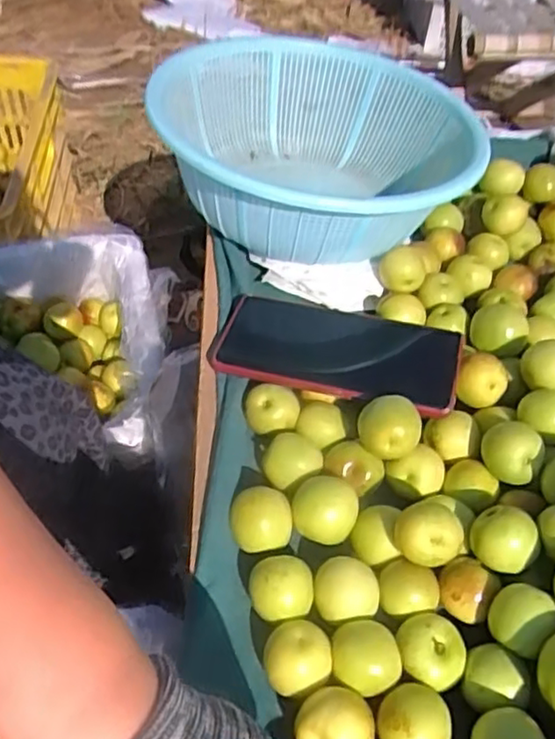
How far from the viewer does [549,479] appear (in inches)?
15.78

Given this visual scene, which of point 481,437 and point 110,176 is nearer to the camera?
point 481,437

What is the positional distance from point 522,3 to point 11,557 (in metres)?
1.373

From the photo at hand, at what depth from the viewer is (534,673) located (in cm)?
34.1

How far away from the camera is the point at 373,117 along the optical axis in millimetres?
634

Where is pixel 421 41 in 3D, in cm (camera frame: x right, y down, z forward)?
(44.3, -101.2, 200.4)

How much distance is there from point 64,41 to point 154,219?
2.227 feet

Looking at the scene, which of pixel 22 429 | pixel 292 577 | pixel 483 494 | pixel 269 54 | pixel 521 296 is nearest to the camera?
pixel 22 429

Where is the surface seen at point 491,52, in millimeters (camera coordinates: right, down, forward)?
(319, -474, 972)

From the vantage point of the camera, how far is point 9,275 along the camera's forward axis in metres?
0.734

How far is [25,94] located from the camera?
3.056 feet

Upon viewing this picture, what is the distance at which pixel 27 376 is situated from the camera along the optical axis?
1.128ft

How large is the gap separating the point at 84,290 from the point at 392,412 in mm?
507

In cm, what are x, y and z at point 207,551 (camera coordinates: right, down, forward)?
(-4.0, 10.3, 37.9)

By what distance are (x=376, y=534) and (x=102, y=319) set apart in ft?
1.570

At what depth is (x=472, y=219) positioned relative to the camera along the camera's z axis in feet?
1.950

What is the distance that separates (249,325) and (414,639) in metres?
0.282

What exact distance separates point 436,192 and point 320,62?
0.226 meters

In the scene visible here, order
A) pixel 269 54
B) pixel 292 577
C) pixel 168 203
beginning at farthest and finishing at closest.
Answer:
pixel 168 203, pixel 269 54, pixel 292 577

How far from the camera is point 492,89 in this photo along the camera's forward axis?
139.3cm

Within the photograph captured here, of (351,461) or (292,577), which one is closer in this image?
(292,577)

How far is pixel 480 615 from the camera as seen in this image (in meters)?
0.373

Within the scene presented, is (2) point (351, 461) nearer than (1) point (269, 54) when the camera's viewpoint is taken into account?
Yes
